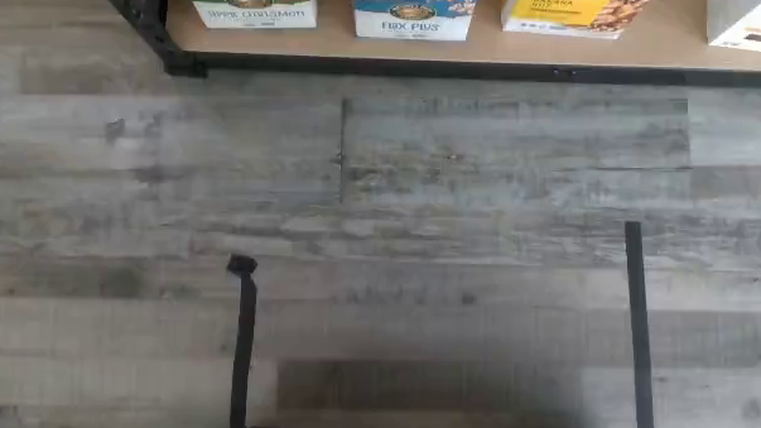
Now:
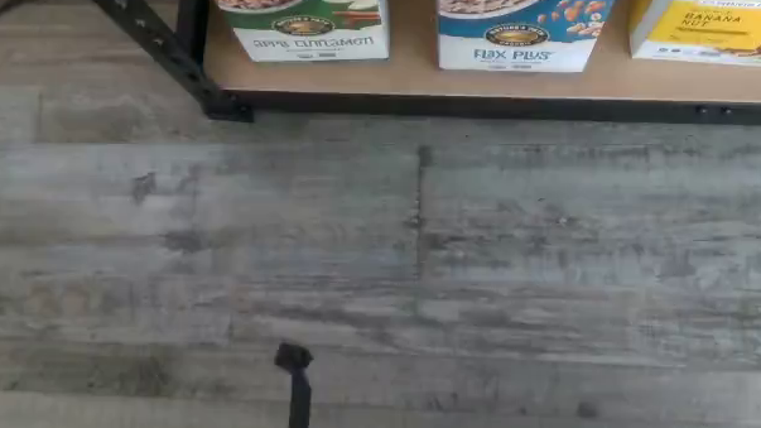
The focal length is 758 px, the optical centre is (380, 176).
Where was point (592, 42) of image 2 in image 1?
[469, 18]
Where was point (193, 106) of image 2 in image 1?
[157, 64]
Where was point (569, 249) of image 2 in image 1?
[458, 179]
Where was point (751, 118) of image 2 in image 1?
[593, 77]
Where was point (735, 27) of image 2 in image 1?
[570, 8]
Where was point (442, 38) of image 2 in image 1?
[357, 12]
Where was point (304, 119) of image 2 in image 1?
[249, 76]
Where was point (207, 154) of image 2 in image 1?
[168, 104]
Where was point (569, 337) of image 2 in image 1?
[456, 245]
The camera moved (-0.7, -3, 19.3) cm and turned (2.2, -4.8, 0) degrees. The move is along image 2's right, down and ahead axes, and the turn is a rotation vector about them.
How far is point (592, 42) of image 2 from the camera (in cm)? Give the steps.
Same point in image 1: (469, 18)
Lens distortion: small
Without the rotation = (469, 18) rotated by (-2.2, 4.8, 0) degrees = (533, 46)
Parallax in x = 533 - 592 = -59 px
Pixels from centre = 533 - 380 = 153 px
Depth = (focal length · move right - pixels from centre · move ahead) / parallax = (758 · (-0.7) - 153 · 19.3) / (-59) = (-530.6 - 2952.9) / (-59) = -3483.5 / (-59) = 59.0 cm
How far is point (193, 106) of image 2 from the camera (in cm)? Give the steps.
Same point in image 1: (157, 64)
Lens distortion: small
Without the rotation = (157, 64) rotated by (-2.2, 4.8, 0) degrees = (225, 96)
Parallax in x = 225 - 193 = 32 px
Pixels from centre = 225 - 380 = -155 px
Depth = (focal length · move right - pixels from centre · move ahead) / parallax = (758 · (-0.7) - (-155) · 19.3) / 32 = (-530.6 - (-2991.5)) / 32 = 2460.9 / 32 = 76.9 cm
